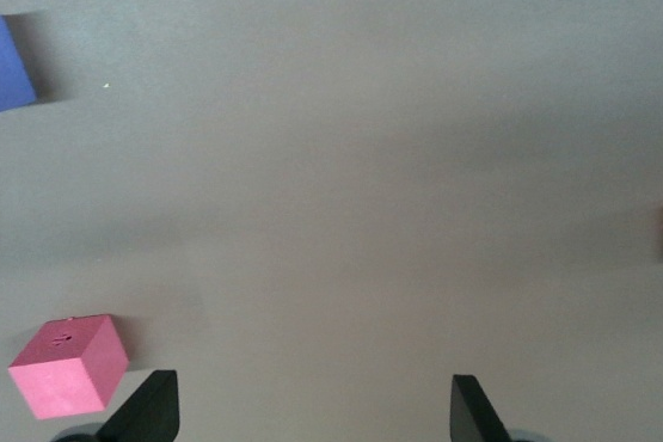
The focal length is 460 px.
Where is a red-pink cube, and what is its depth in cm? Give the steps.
Location: (67, 366)
Endpoints: (61, 320), (77, 413)
Span in pixels = √((77 − 61)² + (413 − 320)²) = 94 px
True span ≈ 8.3 cm
Depth = focal length × true span ÷ span in pixels = 460 × 8.3 ÷ 94 = 40.6 cm
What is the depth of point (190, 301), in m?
0.42
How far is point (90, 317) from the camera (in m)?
0.42
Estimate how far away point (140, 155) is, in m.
0.36
